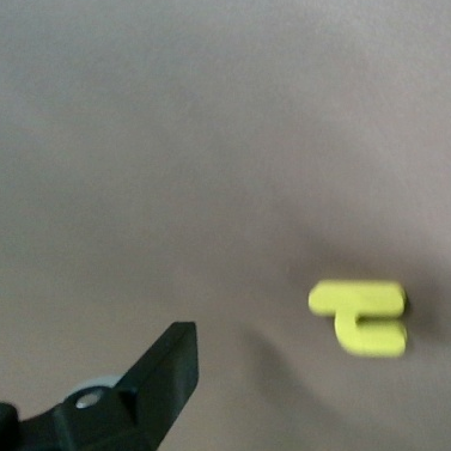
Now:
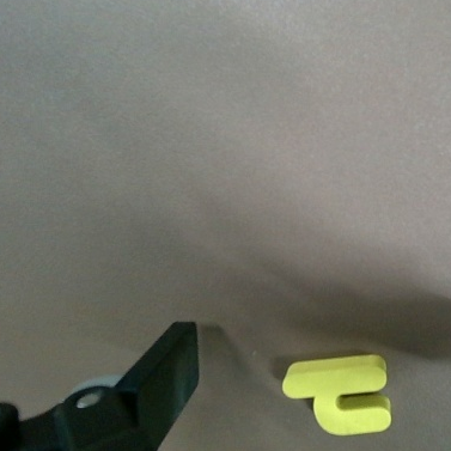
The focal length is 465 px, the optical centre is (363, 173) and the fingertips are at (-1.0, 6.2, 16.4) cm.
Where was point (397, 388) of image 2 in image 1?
[415, 322]
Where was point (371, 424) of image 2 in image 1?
[386, 349]
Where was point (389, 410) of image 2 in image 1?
[404, 339]
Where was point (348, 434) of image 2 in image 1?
[364, 356]
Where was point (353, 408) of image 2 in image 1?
[370, 331]
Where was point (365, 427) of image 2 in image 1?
[380, 351]
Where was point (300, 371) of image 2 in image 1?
[326, 287]
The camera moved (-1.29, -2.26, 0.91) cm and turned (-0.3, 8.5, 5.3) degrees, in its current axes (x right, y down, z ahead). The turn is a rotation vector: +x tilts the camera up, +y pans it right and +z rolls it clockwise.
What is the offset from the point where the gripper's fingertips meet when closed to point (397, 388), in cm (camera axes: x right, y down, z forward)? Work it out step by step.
Same point in image 1: (415, 322)
Lens distortion: small
Without the rotation = (415, 322) rotated by (0.3, -8.5, -5.3) degrees = (359, 316)
Shift in y = 316 - 388 = -72 px
Pixels from centre = 316 - 173 = 143 px
Depth = (focal length * move down - pixels from centre * move ahead) / shift = (465 * (-2.26) - 143 * 0.91) / (-72) = (-1050.9 - 130.13) / (-72) = -1181.03 / (-72) = 16.4 cm
Right of the camera = (x - centre x) * depth / focal length = (397 - 363) * 16.4 / 465 = 1.2 cm
Down from the camera = (y - centre y) * depth / focal length = (388 - 173) * 16.4 / 465 = 7.6 cm
From the fingertips = (right, down, depth) - fingertips = (1.2, 7.6, 16.4) - (-1.0, 6.2, 16.4) = (2.2, 1.4, 0.0) cm
If I closed now, would that point be between the fingertips? maybe
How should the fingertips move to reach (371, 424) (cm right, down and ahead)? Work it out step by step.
Same point in image 1: (386, 349)
Lens distortion: small
Without the rotation = (386, 349) rotated by (0.3, -8.5, -5.3) degrees = (333, 347)
Shift in y = 347 - 424 = -77 px
Pixels from centre = 347 - 173 = 174 px
Depth = (focal length * move down - pixels from centre * move ahead) / shift = (465 * (-2.26) - 174 * 0.91) / (-77) = (-1050.9 - 158.34) / (-77) = -1209.24 / (-77) = 15.7 cm
Right of the camera = (x - centre x) * depth / focal length = (371 - 363) * 15.7 / 465 = 0.3 cm
Down from the camera = (y - centre y) * depth / focal length = (424 - 173) * 15.7 / 465 = 8.5 cm
From the fingertips = (right, down, depth) - fingertips = (0.3, 8.5, 15.7) - (-1.0, 6.2, 16.4) = (1.3, 2.3, -0.7) cm
If I closed now, would that point be between the fingertips? no
